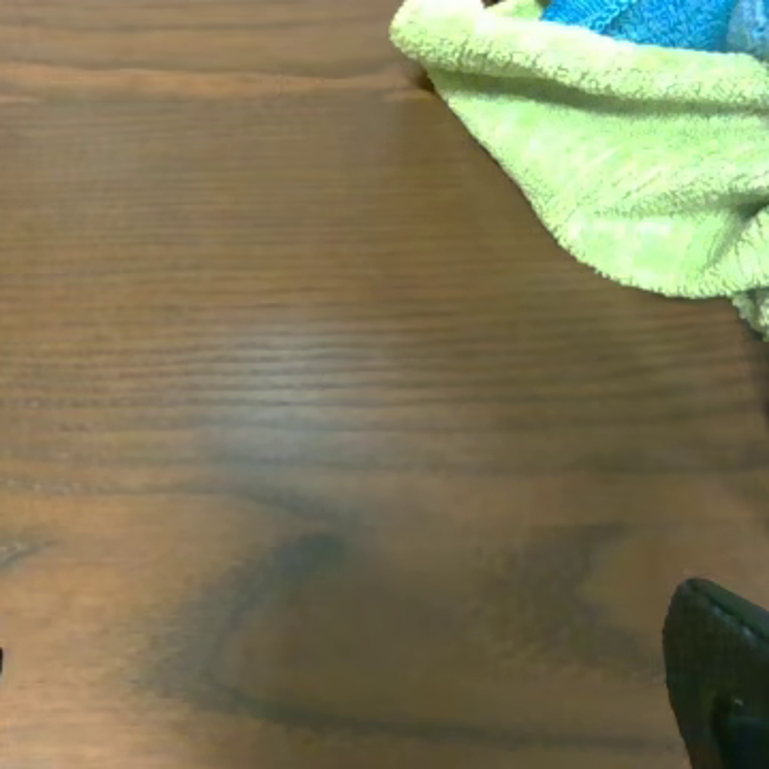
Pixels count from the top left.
1. How much left-right adjustment before the fingers are lined up with the lime-green cloth near column 646, row 159? Use m. Roughly is fine. Answer in JSON. Use signs: + is right.
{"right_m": 0.10}
2. how much further forward from the jaw tips to the lime-green cloth near column 646, row 159
Use m. Roughly is fine. Answer in JSON.
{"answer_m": 0.16}
3. how much up/down does the arm need to go, in the gripper's frame, to face the lime-green cloth near column 646, row 159 straight on
Use m. Roughly is fine. Answer in JSON. Use signs: + is down.
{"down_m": -0.04}
